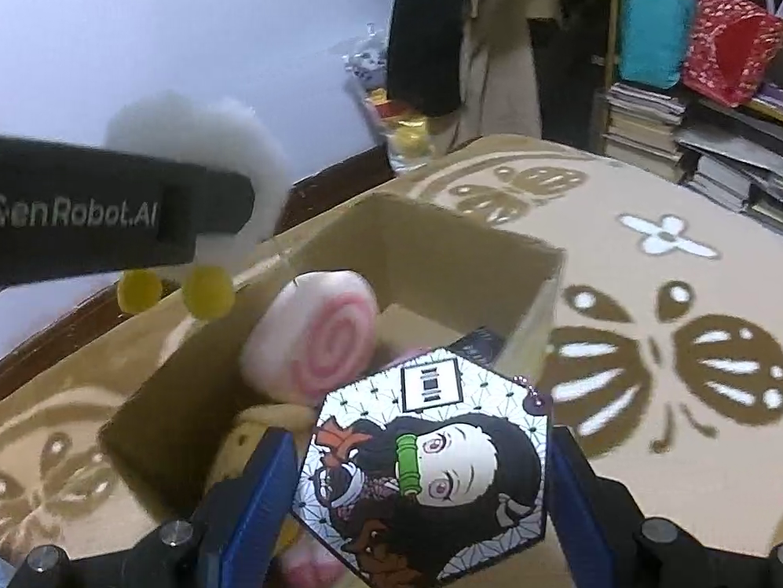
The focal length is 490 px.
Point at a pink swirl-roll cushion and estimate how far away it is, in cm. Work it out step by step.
Location: (311, 345)
Edges: (273, 399), (361, 277)
Size in the image = √((361 - 273)² + (399 - 277)²) = 150 px
Actual size ≈ 8.4 cm
Depth = focal length · actual size / size in the image = 490 · 8.4 / 150 = 27.4 cm
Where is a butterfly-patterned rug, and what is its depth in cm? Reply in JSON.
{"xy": [761, 406], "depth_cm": 30.3}
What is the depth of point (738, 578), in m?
0.061
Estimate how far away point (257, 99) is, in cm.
109.7
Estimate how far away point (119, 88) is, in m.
0.846
